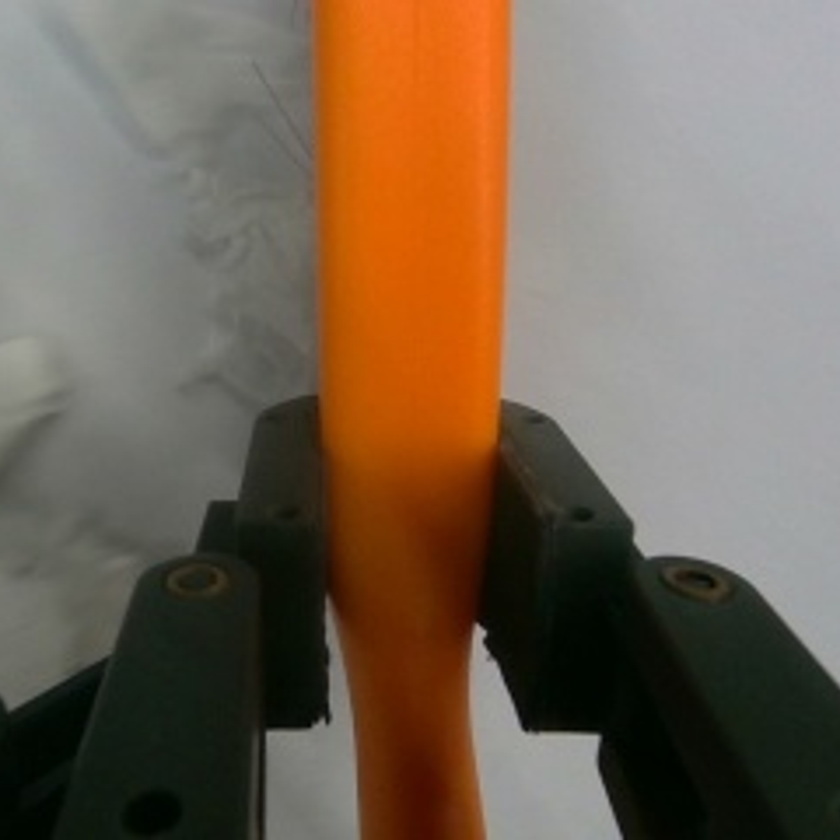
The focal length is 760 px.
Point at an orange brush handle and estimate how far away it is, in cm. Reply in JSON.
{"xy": [411, 54], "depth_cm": 7.8}
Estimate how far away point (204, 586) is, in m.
0.074
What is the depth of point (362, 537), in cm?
9.1
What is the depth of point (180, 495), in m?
0.151
